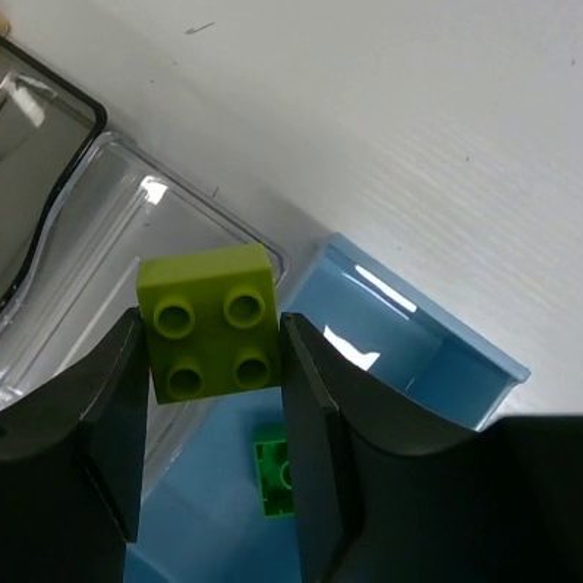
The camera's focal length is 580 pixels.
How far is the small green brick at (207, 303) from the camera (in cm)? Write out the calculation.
True size ≈ 3.5 cm
Edge pixels: (200, 253), (221, 394)
Size in the image = √((221 - 200)² + (394 - 253)²) = 143 px
Distance from the camera = focal length · true size / size in the image = 580 · 3.5 / 143 = 14.2 cm
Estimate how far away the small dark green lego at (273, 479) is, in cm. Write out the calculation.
True size ≈ 3.5 cm
Edge pixels: (268, 429), (278, 516)
Size in the image = √((278 - 268)² + (516 - 429)²) = 88 px
Distance from the camera = focal length · true size / size in the image = 580 · 3.5 / 88 = 23.1 cm
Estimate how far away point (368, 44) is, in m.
0.254
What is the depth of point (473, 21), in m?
0.250
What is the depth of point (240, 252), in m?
0.147
